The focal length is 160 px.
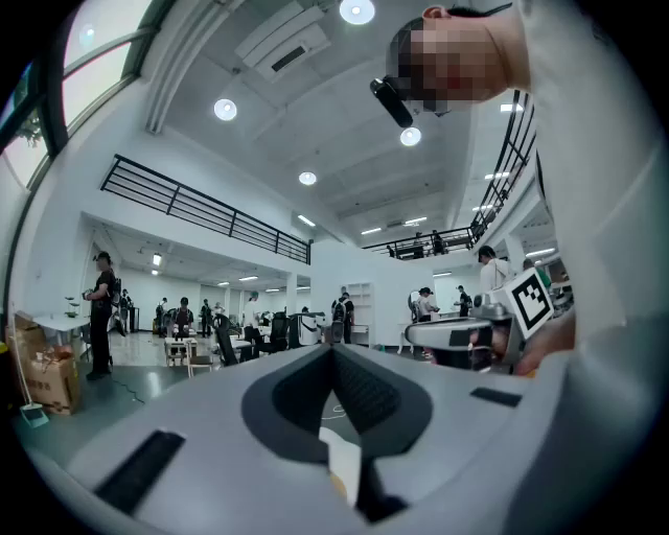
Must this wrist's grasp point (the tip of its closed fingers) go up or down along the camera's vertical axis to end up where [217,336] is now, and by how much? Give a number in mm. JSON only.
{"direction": "down", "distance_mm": 716}

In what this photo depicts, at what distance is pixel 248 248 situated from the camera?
149.05 inches

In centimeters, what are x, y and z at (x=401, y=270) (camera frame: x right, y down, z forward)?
(196.1, 8.0, 422.7)

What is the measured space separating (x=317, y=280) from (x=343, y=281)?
1.008 metres

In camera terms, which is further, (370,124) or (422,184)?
(422,184)

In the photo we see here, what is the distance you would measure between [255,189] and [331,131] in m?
2.910

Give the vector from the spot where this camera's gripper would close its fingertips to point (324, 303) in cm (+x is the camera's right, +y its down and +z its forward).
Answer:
(-26.3, 113.8, 496.2)

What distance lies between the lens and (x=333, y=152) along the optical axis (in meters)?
4.514

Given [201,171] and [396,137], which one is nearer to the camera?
[201,171]

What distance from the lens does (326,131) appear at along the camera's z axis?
12.404 feet

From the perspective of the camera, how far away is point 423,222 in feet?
27.438

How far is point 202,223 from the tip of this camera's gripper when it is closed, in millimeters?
4198

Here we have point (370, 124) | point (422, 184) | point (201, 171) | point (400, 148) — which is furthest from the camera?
point (422, 184)

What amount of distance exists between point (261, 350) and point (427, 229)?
981.9 centimetres

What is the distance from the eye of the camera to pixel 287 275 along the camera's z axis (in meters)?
5.070

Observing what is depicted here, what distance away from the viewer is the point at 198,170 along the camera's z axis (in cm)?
275.6

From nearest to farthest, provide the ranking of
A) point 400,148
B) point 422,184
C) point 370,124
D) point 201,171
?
point 201,171
point 370,124
point 400,148
point 422,184

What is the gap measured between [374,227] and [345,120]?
634.3cm

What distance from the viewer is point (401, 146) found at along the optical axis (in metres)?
4.193

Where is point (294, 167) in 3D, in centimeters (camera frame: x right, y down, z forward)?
(-137.2, -360.0, 505.1)

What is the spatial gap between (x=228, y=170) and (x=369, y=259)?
4864mm

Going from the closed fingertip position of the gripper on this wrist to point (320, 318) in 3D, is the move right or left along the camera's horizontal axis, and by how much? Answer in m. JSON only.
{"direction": "left", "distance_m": 0.371}

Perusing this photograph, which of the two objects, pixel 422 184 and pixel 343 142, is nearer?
pixel 343 142

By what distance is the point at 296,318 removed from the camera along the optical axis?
4039mm

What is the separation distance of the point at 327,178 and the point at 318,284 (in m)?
4.102

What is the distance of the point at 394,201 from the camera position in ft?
22.295

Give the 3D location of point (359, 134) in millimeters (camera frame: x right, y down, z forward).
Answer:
(803, -4011, 3877)
